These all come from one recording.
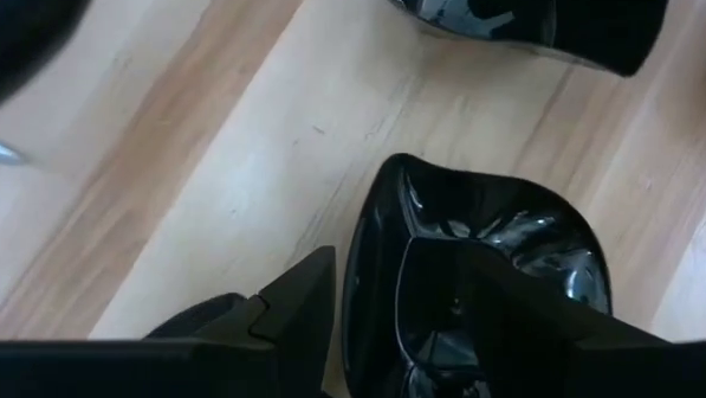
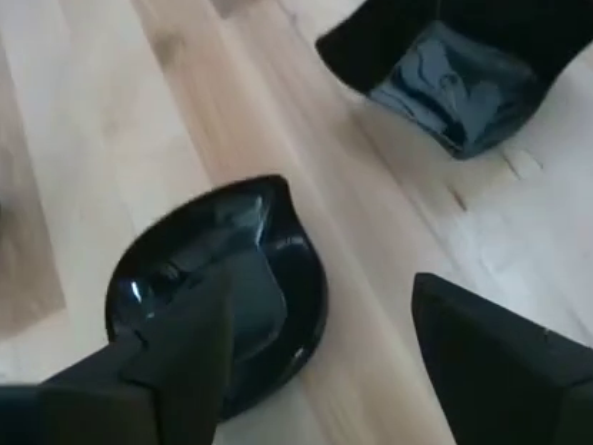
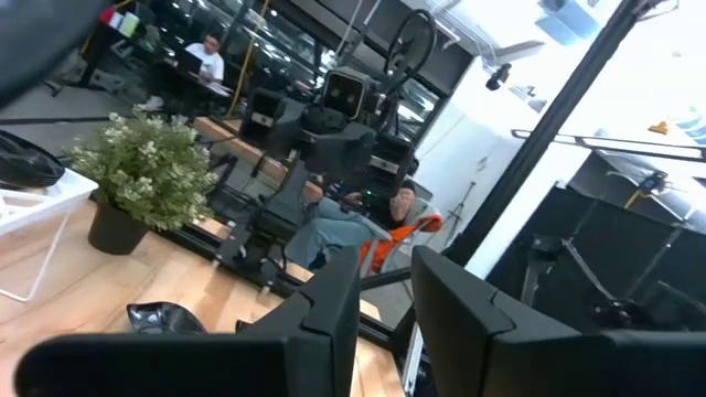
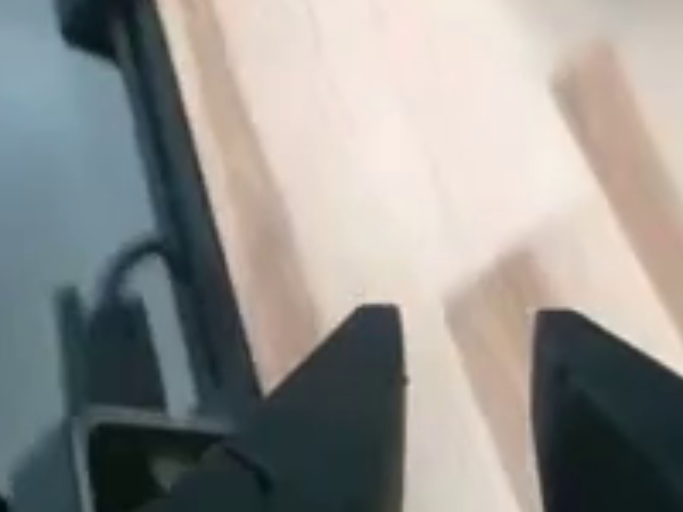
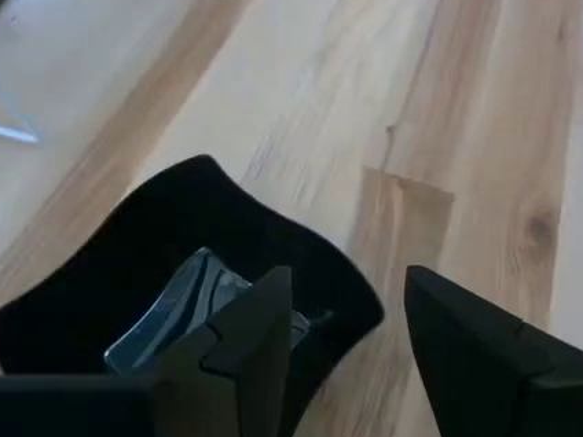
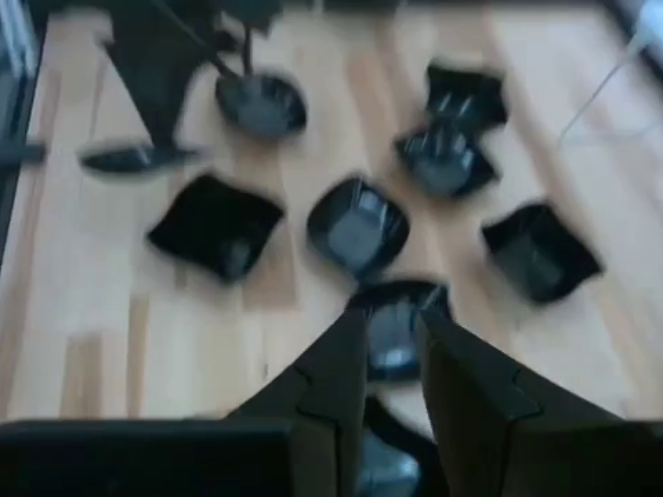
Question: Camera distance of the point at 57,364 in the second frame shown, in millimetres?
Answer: Approximately 203 mm.

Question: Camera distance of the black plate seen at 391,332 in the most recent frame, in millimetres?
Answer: Approximately 334 mm.

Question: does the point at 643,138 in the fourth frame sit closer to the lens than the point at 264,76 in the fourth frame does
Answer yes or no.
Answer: Yes.

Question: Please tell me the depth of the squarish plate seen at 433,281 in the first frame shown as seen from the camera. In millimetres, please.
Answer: Approximately 114 mm.

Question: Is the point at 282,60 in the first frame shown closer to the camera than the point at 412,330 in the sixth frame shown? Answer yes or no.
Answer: Yes.

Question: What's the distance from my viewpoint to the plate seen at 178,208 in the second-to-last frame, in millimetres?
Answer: Approximately 176 mm.

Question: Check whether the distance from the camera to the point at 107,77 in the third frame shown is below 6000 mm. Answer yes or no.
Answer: Yes.

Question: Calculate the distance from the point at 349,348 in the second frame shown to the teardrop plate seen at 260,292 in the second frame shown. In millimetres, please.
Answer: Approximately 42 mm.

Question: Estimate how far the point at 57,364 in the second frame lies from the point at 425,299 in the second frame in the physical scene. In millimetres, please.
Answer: Approximately 176 mm.

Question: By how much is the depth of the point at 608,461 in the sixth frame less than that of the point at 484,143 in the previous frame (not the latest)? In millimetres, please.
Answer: 164 mm.

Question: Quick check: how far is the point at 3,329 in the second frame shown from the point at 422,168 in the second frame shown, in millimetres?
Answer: Approximately 207 mm.

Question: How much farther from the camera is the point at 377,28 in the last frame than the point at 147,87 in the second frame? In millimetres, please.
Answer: 298 mm.

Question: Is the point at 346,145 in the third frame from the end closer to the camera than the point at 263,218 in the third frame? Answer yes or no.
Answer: Yes.

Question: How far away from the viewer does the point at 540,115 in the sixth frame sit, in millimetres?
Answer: Approximately 495 mm.

